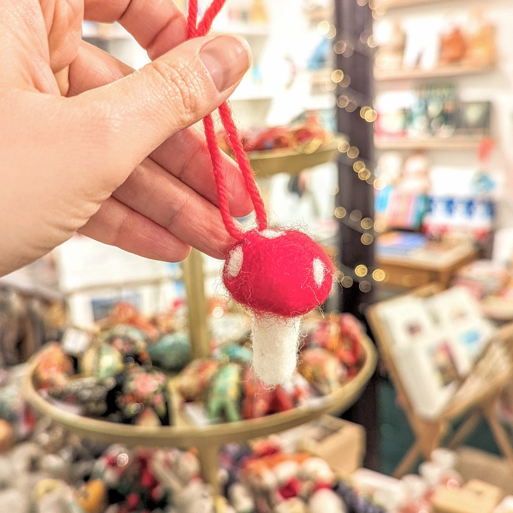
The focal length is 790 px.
the red mushroom cap seen at (278, 272) span across (cm) ... 3.9
sensor-to-red mushroom cap seen at (278, 272) distance (cm) ... 27.8
